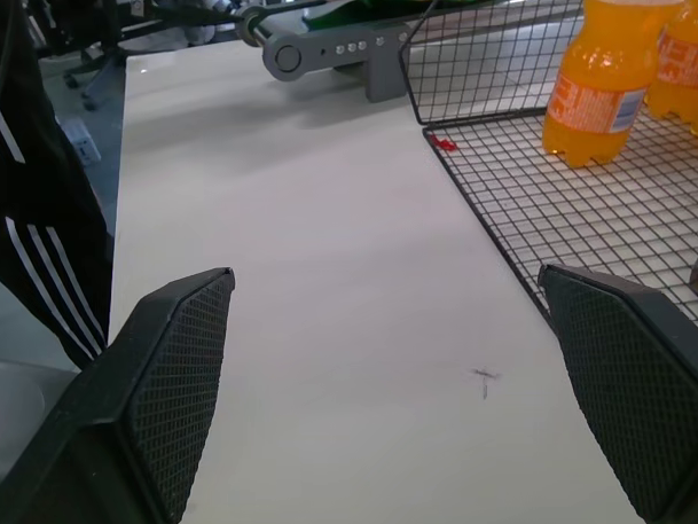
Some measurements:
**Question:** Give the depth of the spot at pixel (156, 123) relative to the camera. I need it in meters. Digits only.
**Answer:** 0.431

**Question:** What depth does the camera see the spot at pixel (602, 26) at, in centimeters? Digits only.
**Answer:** 29.0

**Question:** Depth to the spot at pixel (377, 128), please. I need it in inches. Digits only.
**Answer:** 16.0

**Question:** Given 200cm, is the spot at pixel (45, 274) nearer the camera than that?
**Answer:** Yes

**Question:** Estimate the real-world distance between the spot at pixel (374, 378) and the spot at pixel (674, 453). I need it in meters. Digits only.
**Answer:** 0.170

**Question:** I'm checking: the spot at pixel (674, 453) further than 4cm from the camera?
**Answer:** Yes

